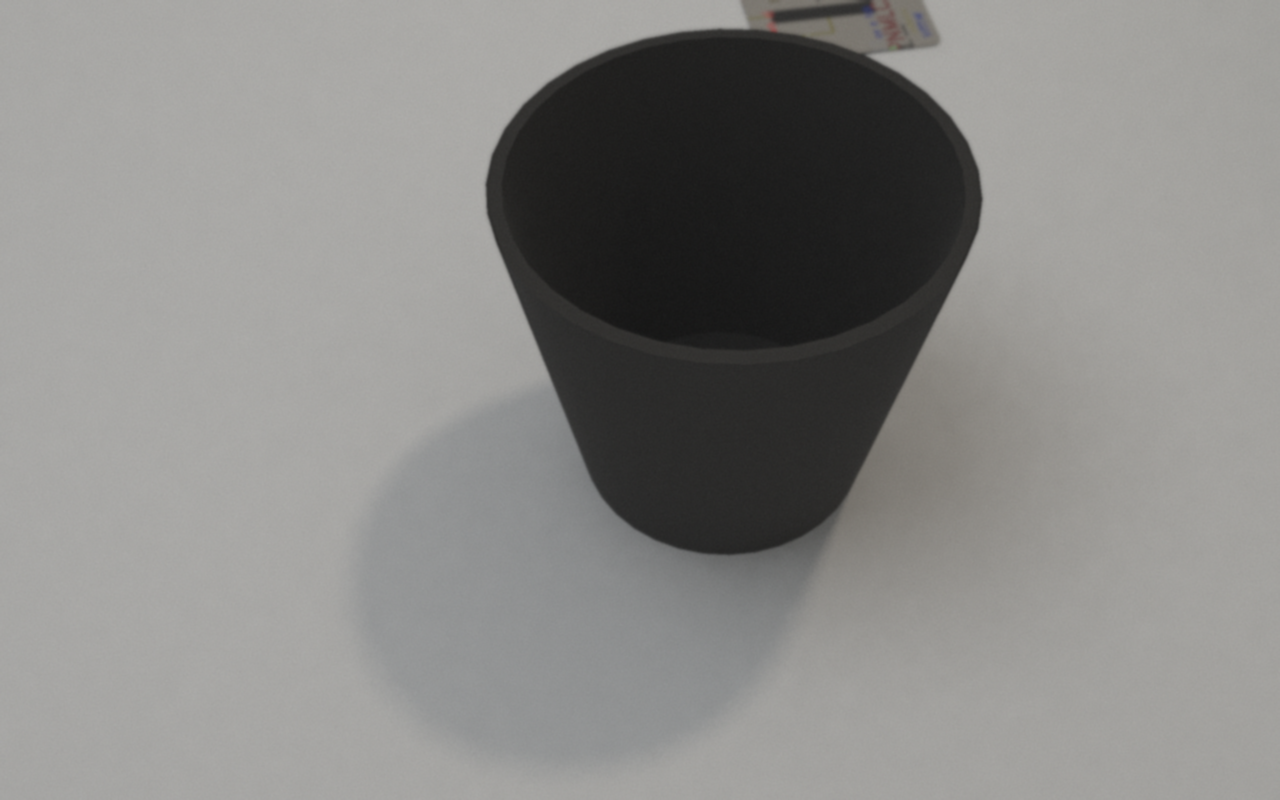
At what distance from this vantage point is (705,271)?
0.31 m

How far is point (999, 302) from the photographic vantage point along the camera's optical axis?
33.2 cm

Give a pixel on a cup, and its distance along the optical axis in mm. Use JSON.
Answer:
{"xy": [730, 252], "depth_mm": 308}

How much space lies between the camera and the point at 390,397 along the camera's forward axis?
0.32 m

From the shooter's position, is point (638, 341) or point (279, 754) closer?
point (638, 341)

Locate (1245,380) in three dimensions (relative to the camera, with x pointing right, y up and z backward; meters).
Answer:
(0.141, 0.005, -0.315)

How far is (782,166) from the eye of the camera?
290mm

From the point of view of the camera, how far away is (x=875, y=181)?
0.910 feet

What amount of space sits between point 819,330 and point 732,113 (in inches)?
2.18

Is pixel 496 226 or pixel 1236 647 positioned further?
pixel 1236 647

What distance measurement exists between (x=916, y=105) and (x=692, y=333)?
0.09 metres

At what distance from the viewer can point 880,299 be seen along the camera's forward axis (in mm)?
286

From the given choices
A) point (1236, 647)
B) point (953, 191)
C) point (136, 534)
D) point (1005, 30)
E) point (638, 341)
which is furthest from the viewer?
point (1005, 30)

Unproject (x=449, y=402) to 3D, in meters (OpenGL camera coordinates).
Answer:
(-0.045, -0.001, -0.316)

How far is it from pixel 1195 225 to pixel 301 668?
0.24 m

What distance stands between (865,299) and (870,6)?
154 mm

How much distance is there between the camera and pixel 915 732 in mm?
262

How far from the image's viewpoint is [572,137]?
0.895 ft
